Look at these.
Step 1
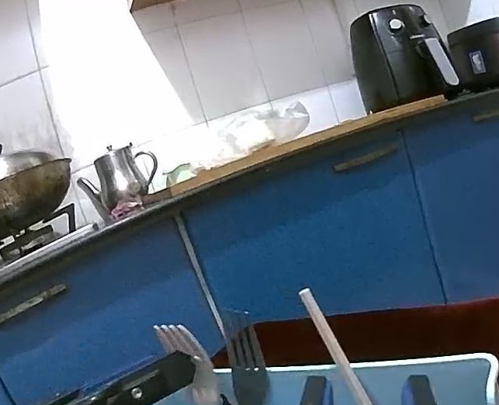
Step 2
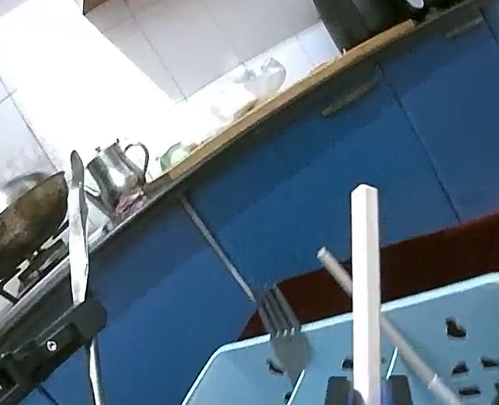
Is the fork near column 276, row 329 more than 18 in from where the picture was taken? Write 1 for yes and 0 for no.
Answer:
0
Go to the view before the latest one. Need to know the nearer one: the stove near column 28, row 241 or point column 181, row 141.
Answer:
the stove near column 28, row 241
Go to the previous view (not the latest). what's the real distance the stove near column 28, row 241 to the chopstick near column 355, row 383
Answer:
about 33.7 in
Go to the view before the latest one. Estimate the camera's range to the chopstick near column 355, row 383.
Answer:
about 7.7 in
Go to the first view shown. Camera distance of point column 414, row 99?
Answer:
about 45.3 in
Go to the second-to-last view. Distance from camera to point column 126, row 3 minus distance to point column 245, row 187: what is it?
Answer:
about 16.9 in
